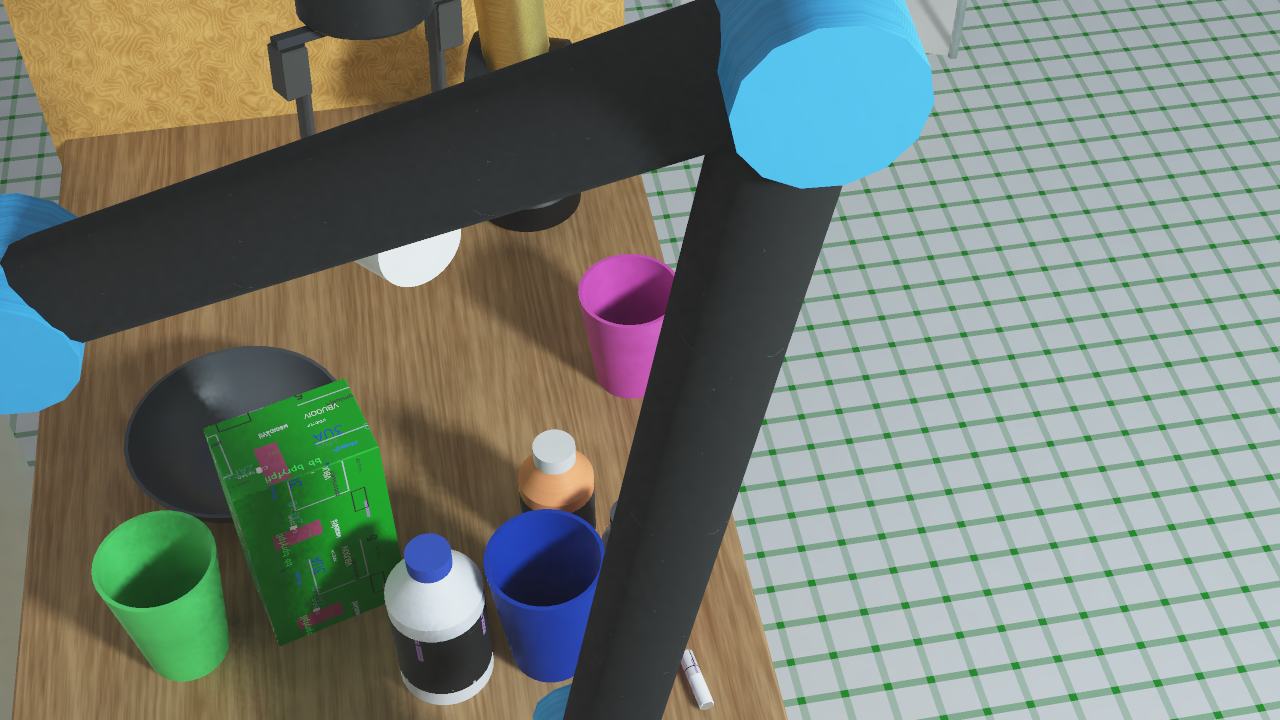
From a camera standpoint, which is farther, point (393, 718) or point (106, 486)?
point (106, 486)

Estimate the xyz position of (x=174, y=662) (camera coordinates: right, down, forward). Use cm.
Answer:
(-31.8, 20.7, 108.8)

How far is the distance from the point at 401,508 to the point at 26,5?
57.6 centimetres

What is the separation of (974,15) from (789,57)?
2.684m

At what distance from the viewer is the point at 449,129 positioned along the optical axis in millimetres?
570

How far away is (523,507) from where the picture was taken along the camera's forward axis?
3.747ft

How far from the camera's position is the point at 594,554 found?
1071 millimetres

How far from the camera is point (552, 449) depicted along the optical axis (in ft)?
3.640

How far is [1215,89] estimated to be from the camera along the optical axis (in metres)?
2.897

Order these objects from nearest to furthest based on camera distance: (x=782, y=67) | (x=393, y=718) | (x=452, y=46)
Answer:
(x=782, y=67) < (x=452, y=46) < (x=393, y=718)

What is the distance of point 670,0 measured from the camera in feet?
10.112

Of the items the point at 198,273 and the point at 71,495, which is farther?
the point at 71,495

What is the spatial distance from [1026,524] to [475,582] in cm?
137.6

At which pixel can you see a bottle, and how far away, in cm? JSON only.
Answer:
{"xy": [439, 622], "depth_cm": 103.0}

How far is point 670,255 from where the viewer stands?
8.584ft

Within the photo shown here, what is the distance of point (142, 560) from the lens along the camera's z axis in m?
1.097

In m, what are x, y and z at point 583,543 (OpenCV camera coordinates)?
(-0.038, 0.124, 1.079)

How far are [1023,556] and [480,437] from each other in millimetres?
1184
